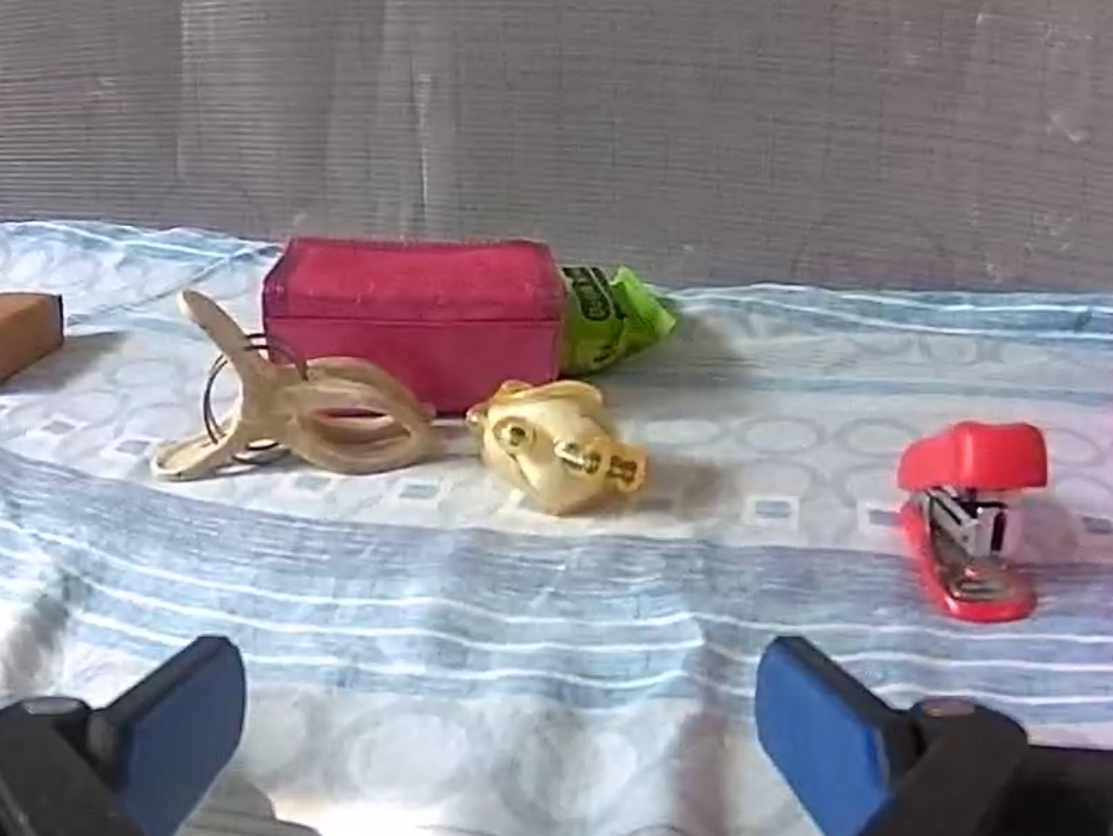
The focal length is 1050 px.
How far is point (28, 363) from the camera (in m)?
0.390
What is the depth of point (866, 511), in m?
0.286
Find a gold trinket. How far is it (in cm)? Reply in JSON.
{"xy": [557, 443], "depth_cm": 28.1}
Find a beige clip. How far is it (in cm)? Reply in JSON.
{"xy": [297, 413], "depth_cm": 30.9}
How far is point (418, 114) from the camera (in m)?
0.487
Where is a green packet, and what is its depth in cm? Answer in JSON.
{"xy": [613, 317], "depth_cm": 38.9}
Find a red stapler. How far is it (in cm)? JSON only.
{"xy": [966, 521], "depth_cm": 24.1}
